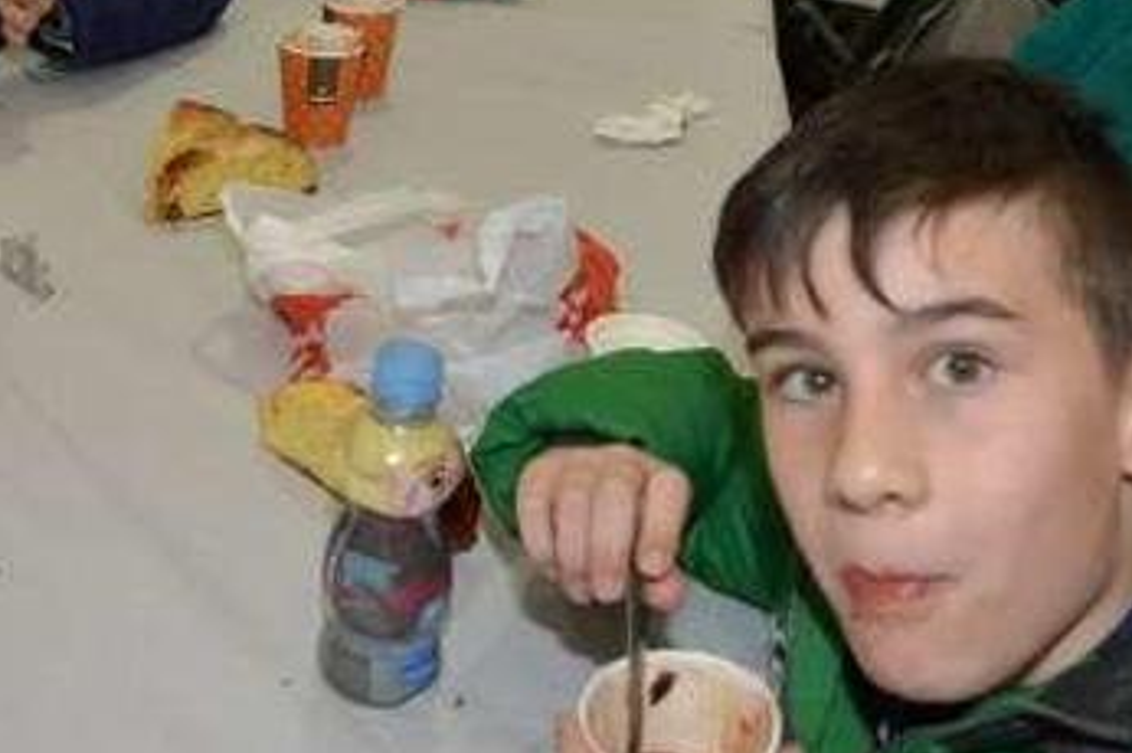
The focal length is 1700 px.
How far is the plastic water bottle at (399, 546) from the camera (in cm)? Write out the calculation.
Opposite edges: (416, 339), (374, 709)
Real span ≈ 26.2 cm
Span in the image = √((416 − 374)² + (709 − 339)²) = 372 px
Distance = focal length × real span / span in the image = 1700 × 26.2 / 372 = 119.7 cm
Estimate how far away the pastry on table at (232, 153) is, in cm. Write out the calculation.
Opposite edges: (148, 166), (319, 166)
Real span ≈ 19.4 cm
Span in the image = 319 − 148 = 171 px
Distance = focal length × real span / span in the image = 1700 × 19.4 / 171 = 192.9 cm
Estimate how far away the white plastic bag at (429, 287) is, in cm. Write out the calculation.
Opposite edges: (241, 274), (622, 294)
Real span ≈ 37.1 cm
Span in the image = √((622 − 241)² + (294 − 274)²) = 382 px
Distance = focal length × real span / span in the image = 1700 × 37.1 / 382 = 165.1 cm
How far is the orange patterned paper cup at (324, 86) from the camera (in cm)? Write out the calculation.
Opposite edges: (319, 21), (319, 151)
Real span ≈ 15.9 cm
Span in the image = 151 − 21 = 130 px
Distance = focal length × real span / span in the image = 1700 × 15.9 / 130 = 207.9 cm
